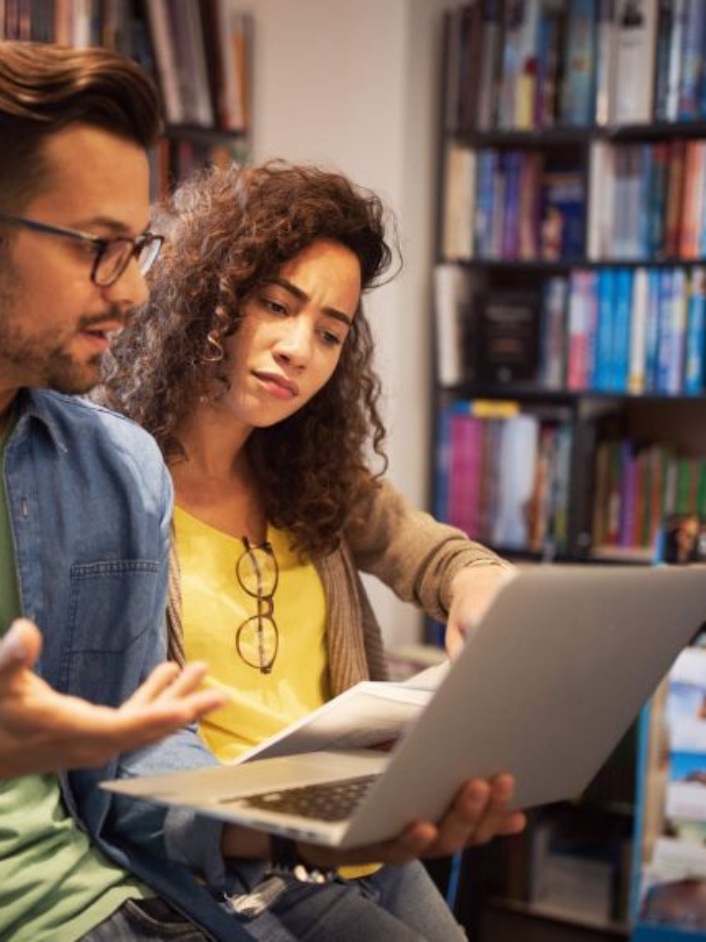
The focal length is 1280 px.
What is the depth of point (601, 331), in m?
3.20
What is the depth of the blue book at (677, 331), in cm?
310.9
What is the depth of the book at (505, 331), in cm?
330.5
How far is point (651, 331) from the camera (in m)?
3.14
